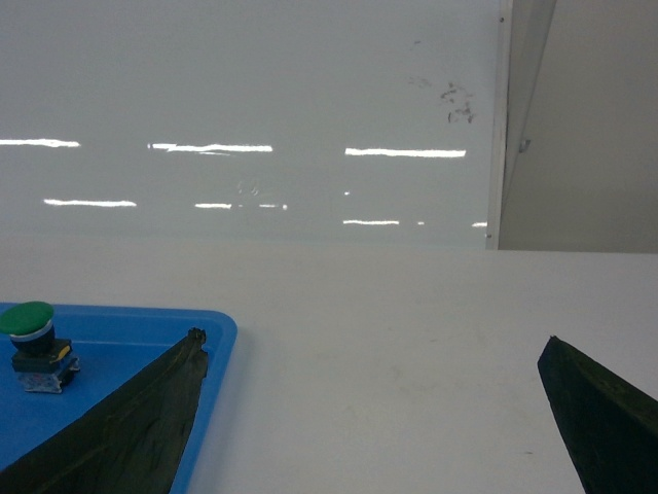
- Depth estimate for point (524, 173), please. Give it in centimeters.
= 69.7
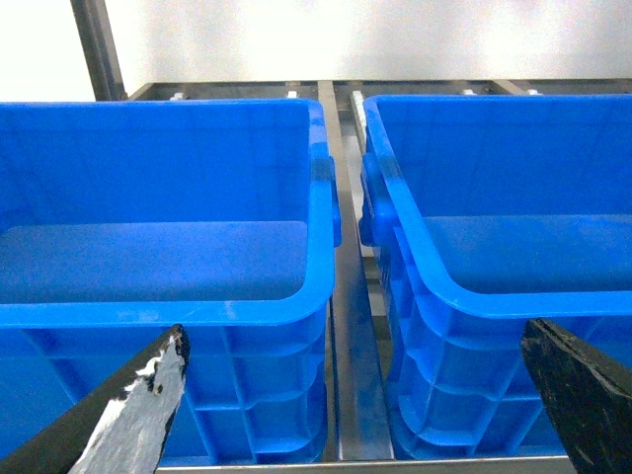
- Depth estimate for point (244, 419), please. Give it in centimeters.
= 22.8
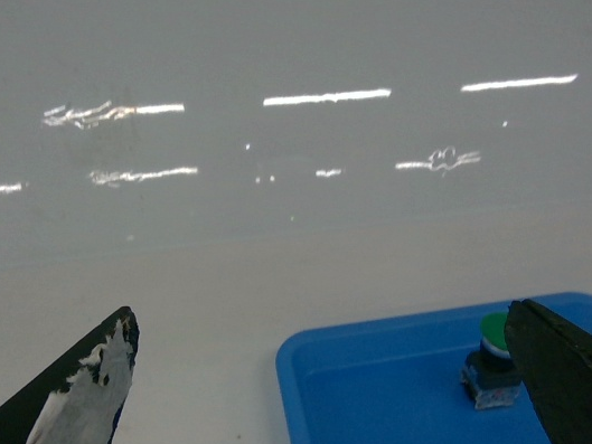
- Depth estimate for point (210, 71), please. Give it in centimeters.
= 54.2
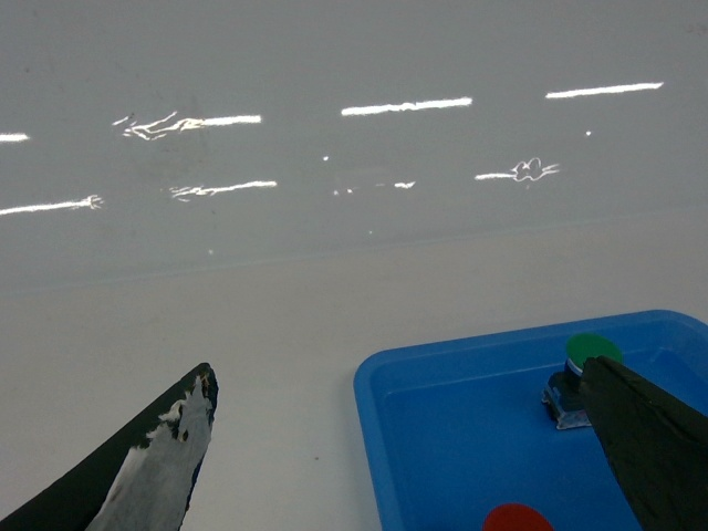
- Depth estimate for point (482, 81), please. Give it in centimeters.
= 54.4
